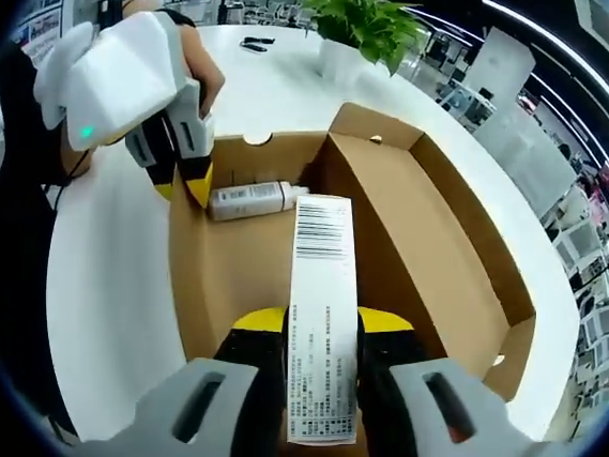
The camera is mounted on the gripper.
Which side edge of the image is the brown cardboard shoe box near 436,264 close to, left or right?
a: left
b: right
b
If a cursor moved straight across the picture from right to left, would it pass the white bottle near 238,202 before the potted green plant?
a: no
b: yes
a
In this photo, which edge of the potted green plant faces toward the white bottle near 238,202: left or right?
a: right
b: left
b
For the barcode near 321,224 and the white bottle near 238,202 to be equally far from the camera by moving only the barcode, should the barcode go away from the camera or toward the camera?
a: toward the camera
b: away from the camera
b
